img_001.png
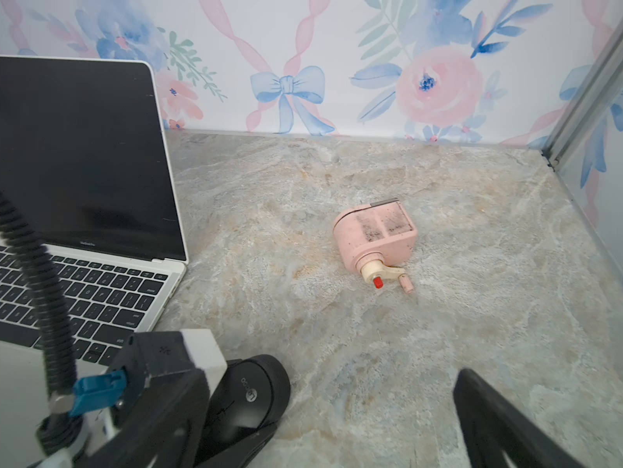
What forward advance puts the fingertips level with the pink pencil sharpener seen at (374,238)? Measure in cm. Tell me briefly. Roughly 20.0 cm ahead of the tips.
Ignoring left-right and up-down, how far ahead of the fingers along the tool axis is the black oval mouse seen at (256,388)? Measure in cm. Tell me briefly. I'd say 8.3 cm.
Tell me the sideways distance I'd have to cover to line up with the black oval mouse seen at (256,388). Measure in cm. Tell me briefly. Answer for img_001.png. Estimate: 6.8 cm left.
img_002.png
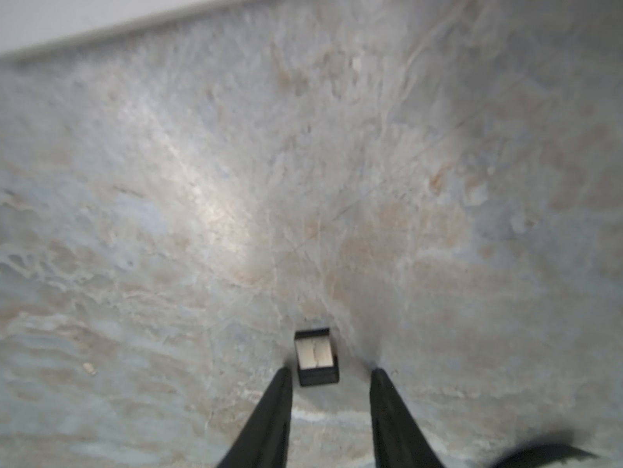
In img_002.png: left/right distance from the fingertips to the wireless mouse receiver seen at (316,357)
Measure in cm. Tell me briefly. Approximately 0.7 cm left.
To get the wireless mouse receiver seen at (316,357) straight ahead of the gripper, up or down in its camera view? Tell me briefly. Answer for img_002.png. Go up.
